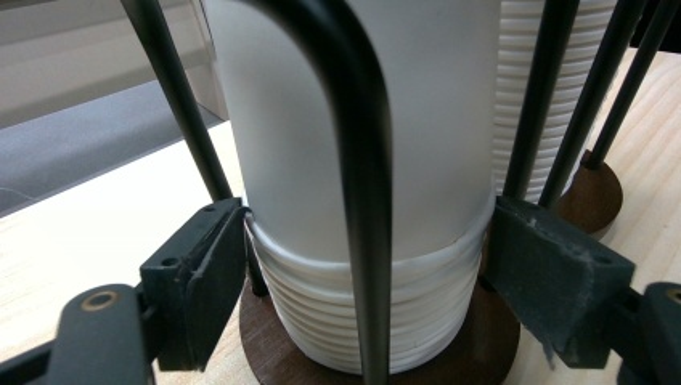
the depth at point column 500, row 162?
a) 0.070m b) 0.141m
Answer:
b) 0.141m
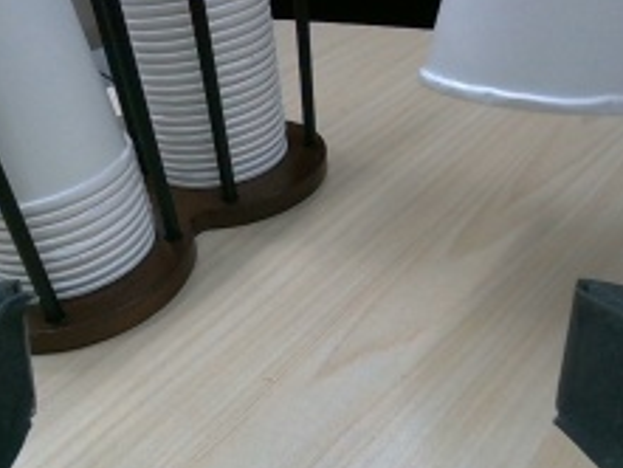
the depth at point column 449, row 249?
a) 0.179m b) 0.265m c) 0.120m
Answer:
b) 0.265m
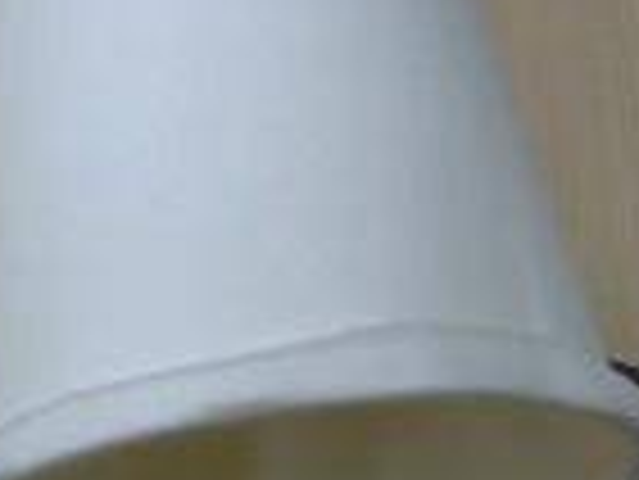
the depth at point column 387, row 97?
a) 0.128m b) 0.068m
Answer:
b) 0.068m
